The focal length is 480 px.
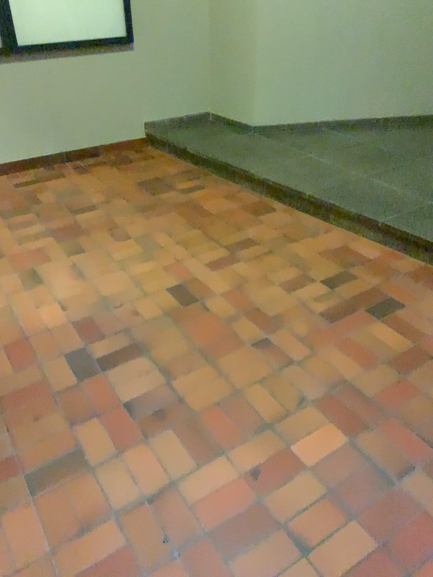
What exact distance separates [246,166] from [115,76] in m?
1.43

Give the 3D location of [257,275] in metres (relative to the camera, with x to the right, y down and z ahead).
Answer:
(0.23, -0.04, 2.60)

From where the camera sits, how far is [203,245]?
2893mm

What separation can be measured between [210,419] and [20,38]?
3209mm

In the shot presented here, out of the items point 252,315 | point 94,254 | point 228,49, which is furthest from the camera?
point 228,49

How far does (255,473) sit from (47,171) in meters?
3.20

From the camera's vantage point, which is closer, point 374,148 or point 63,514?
point 63,514

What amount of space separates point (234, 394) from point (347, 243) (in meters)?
1.42

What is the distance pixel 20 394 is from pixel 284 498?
1091 millimetres

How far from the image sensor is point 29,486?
1.56 metres

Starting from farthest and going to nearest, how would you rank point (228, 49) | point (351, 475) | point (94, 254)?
point (228, 49) > point (94, 254) > point (351, 475)

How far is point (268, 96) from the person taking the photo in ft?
13.5

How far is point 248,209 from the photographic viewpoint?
3328 mm

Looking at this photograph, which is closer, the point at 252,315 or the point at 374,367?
the point at 374,367

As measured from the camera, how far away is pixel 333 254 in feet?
9.12

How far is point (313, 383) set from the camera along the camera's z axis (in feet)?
6.33

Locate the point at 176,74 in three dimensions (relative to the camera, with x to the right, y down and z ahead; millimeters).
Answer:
(-358, -1880, 4320)

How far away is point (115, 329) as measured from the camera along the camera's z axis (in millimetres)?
2234

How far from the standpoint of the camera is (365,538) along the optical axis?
141 cm

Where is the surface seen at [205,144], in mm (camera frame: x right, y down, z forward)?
(-88, -1171, 4055)

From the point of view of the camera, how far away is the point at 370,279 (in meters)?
2.54

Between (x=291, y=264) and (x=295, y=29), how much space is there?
7.52 ft

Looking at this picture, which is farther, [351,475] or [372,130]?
[372,130]
